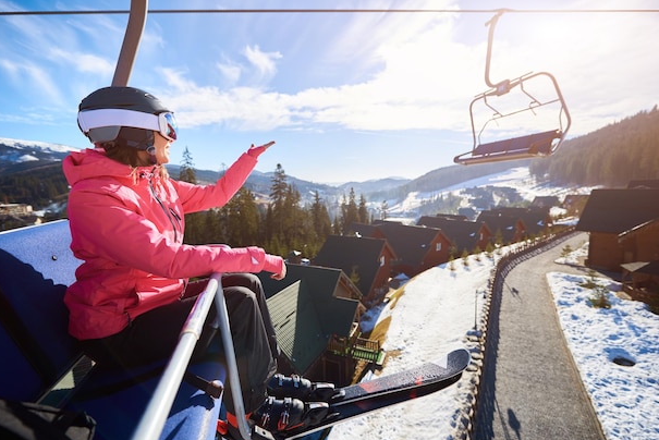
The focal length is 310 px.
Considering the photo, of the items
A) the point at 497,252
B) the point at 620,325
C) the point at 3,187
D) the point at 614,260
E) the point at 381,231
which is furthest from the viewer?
the point at 3,187

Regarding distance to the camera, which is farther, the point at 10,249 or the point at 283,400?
the point at 283,400

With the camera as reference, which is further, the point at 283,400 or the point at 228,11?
the point at 228,11

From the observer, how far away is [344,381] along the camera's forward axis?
15579mm

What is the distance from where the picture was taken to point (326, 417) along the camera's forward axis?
324 cm

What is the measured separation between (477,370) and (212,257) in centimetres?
1197

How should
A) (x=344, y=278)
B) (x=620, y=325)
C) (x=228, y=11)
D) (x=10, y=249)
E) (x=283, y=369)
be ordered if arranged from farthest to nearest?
1. (x=344, y=278)
2. (x=620, y=325)
3. (x=228, y=11)
4. (x=283, y=369)
5. (x=10, y=249)

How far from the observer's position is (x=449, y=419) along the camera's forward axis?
9290 millimetres

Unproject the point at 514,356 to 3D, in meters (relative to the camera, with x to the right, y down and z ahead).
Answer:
(7.73, 5.72, 12.91)

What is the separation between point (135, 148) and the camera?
2436mm

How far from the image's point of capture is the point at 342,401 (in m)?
3.48

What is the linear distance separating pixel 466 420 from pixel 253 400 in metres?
9.12

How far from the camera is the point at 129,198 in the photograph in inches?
83.6

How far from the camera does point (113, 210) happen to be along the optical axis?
195 centimetres

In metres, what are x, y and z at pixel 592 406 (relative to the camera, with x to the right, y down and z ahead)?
(8.23, 5.86, 9.71)

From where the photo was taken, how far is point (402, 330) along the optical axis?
59.3ft

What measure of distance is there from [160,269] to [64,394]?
1.47 metres

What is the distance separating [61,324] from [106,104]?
1680 mm

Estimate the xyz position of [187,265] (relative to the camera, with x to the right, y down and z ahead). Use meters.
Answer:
(-0.92, 0.30, 2.01)

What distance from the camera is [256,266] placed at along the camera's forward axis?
228cm

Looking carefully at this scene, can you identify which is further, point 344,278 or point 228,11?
point 344,278

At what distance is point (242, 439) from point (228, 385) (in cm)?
63

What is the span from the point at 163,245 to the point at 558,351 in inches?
646
